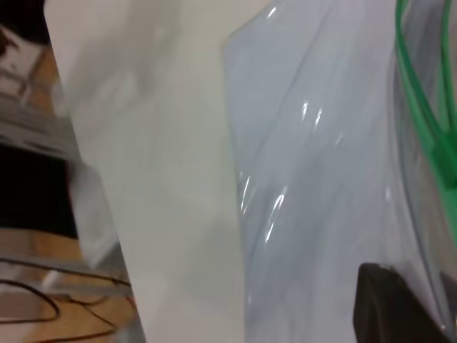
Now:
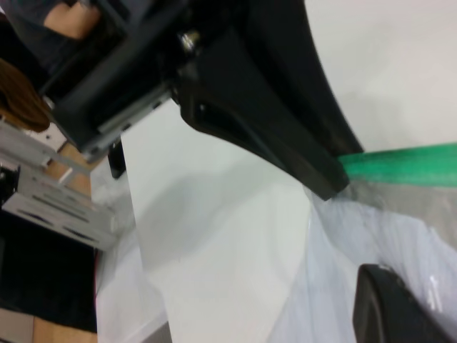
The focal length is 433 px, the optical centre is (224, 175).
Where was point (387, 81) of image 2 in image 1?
out of view
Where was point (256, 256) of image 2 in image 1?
[169, 109]
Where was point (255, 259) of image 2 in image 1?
[169, 112]
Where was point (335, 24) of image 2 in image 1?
out of view
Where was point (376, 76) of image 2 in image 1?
out of view
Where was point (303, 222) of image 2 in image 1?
[210, 60]
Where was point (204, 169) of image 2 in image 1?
[118, 33]
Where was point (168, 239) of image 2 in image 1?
[93, 117]
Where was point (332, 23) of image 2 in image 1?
out of view
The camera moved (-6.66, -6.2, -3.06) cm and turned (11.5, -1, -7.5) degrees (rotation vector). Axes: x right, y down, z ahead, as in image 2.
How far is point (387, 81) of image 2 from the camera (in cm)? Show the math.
In image 1: out of view, so can't triangulate
Depth ≈ 38.0 cm
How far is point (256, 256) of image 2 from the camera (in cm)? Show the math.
In image 1: (169, 109)
Lens distortion: small
Corrected for the turn = (169, 109) rotated by (-11.5, 1, 7.5) degrees = (181, 190)
Disparity in x = 181 − 256 = -75 px
Pixels from centre = 181 − 224 = -43 px
Depth = (focal length × move right − pixels from centre × move ahead) / disparity = (433 × (-6.66) − (-43) × (-3.06)) / (-75) = (-2883.78 − 131.58) / (-75) = -3015.36 / (-75) = 40.2 cm
